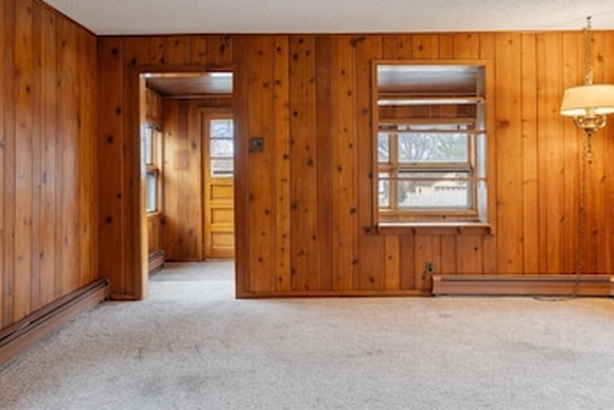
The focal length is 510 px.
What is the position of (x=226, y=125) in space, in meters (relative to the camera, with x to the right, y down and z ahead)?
(-1.11, -1.09, 6.94)

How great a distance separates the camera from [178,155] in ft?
22.6

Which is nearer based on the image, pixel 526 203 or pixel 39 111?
pixel 39 111

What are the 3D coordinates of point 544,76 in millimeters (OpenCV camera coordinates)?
(2085, -1139, 4494)

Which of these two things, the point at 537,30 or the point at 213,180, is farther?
the point at 213,180

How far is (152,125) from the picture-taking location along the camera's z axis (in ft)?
21.0

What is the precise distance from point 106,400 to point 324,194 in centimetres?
252

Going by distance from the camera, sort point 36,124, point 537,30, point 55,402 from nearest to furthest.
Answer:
point 55,402 → point 36,124 → point 537,30

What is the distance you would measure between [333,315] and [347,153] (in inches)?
55.4

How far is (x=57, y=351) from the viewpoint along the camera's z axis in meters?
3.29

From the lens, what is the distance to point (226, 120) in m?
6.92

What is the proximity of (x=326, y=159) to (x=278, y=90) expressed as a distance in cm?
74

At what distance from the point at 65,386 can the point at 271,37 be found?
123 inches

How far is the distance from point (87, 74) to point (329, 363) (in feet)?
10.2

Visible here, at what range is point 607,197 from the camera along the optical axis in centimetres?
452

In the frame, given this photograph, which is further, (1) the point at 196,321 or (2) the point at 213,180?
(2) the point at 213,180

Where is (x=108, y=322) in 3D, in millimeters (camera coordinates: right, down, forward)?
(-1500, 878, 3900)

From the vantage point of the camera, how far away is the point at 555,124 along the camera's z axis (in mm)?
4526

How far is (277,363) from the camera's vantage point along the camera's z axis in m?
3.07

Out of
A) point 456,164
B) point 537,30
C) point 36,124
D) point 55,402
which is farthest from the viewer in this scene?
point 456,164

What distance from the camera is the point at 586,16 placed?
3.98 m

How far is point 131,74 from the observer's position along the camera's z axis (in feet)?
14.7

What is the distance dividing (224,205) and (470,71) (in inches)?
140
